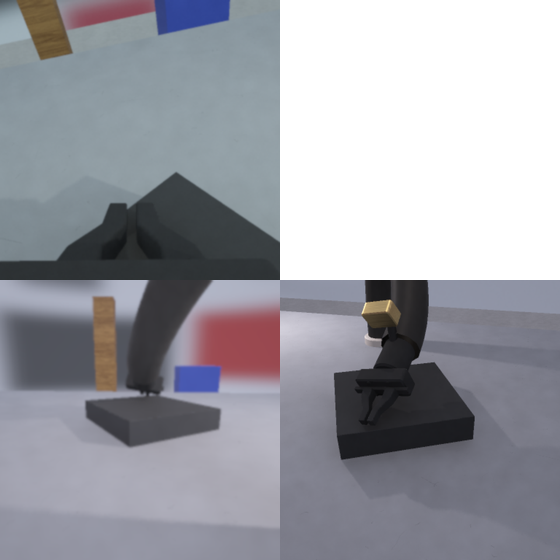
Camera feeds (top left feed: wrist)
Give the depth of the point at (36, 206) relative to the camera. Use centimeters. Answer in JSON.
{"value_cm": 22.5}
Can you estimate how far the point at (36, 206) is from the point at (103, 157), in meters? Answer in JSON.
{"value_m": 0.075}
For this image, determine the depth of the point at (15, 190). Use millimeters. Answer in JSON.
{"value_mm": 245}
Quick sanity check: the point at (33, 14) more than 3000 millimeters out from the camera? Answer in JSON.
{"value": false}
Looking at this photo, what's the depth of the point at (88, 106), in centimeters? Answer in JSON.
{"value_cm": 34.8}
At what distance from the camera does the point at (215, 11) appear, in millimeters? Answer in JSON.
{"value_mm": 1573}
